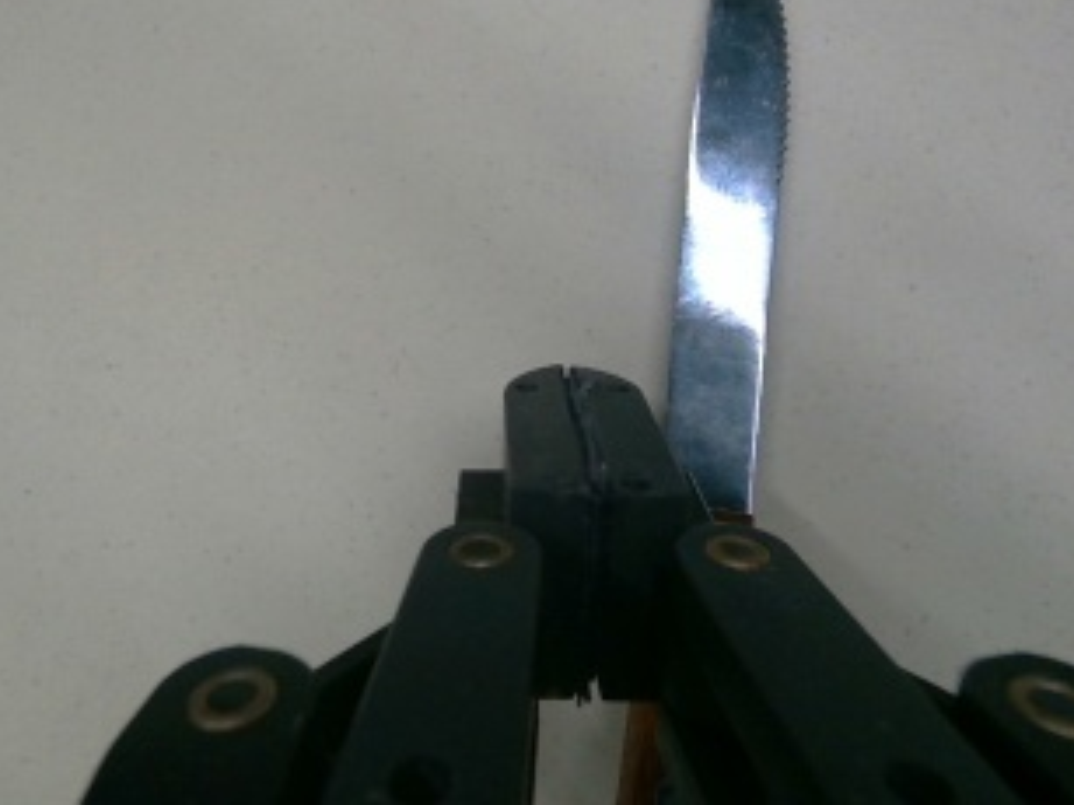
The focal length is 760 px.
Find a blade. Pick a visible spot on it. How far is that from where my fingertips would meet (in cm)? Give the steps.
Where the fingertips would meet: at (561, 442), depth ~ 11.2 cm
Blade: at (736, 138), depth ~ 12.7 cm
Ahead = object depth - fingertip depth = 12.7 - 11.2 = 1.5 cm
Right of the fingertips ~ 3.1 cm
Down from the fingertips ~ -5.0 cm
Total distance = sqrt(ahead**2 + right**2 + down**2) = sqrt(1.5**2 + 3.1**2 + (-5.0)**2) = 6.1 cm
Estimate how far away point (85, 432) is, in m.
0.130
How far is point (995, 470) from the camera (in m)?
0.109
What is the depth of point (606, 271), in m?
0.125
